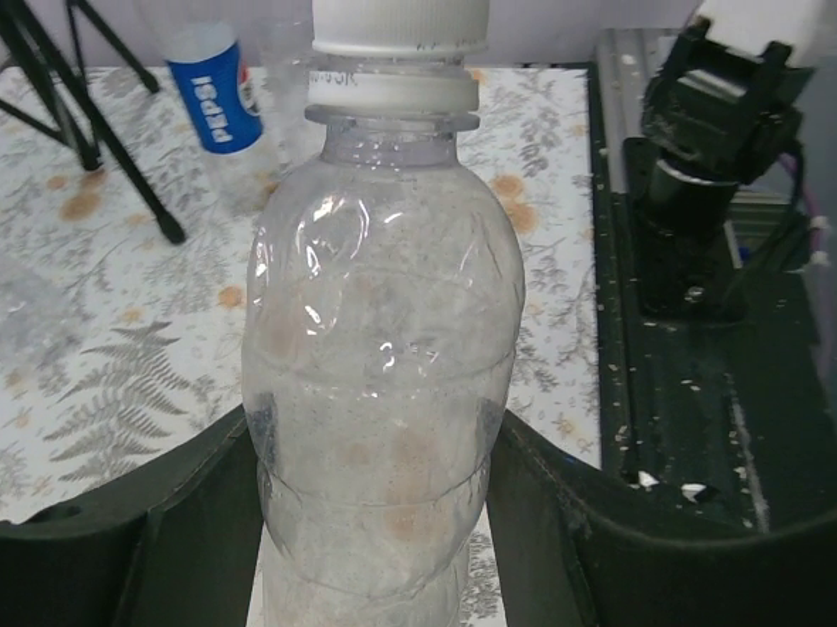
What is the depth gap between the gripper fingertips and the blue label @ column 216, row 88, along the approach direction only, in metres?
Looks like 0.318 m.
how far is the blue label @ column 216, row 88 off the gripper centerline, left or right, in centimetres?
Maybe 12.2 cm to the left.
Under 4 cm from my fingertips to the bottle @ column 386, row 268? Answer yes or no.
No.
